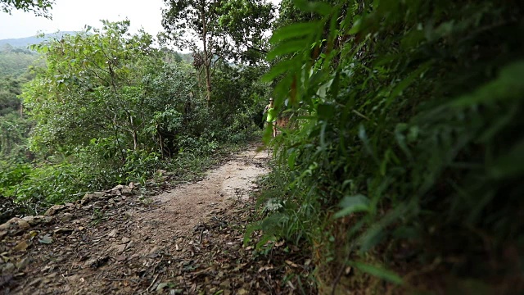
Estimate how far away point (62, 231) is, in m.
2.582
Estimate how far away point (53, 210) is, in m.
2.967
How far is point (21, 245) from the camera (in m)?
2.221
